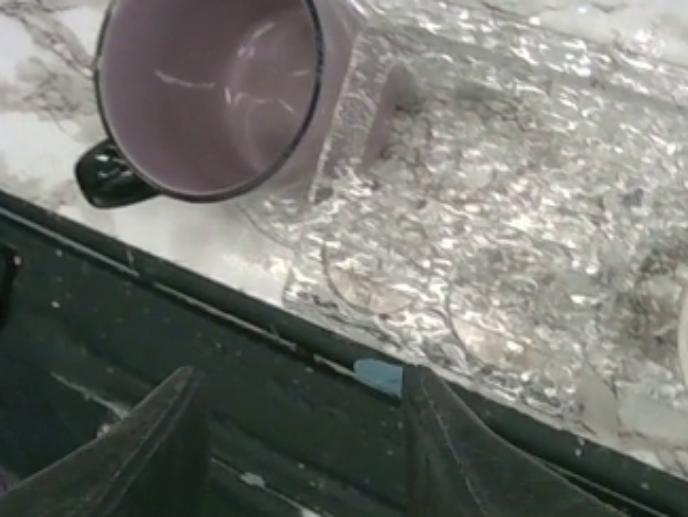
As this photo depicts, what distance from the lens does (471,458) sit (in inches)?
3.85

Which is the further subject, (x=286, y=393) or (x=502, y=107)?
(x=286, y=393)

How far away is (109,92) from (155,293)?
0.131 m

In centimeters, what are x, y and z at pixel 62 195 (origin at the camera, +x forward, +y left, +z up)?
(41.8, 14.2, 3.1)

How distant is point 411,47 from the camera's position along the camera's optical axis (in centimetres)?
25.6

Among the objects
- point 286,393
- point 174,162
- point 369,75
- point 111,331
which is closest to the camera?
point 369,75

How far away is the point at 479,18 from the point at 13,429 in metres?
0.312

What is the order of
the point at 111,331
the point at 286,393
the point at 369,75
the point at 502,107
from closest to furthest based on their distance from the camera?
the point at 369,75 < the point at 502,107 < the point at 286,393 < the point at 111,331

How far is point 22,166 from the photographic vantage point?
42.7cm

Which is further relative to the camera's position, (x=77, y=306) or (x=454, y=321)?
(x=77, y=306)

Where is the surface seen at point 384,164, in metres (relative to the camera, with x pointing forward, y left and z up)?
(0.348, -0.017, 0.039)

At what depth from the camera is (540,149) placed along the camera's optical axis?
32.4cm

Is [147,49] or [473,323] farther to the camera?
[473,323]

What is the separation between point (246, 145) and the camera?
1.182 ft

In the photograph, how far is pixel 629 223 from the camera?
12.31 inches

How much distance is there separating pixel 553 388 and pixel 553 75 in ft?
0.400

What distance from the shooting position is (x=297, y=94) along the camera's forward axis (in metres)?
0.354

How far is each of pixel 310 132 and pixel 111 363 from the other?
0.201m

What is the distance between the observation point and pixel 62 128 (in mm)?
416

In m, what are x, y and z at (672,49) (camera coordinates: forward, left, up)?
(0.305, -0.120, 0.076)

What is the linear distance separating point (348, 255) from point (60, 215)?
159 millimetres

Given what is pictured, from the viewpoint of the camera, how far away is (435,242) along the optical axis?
1.124 feet

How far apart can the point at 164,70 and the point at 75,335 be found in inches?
6.43
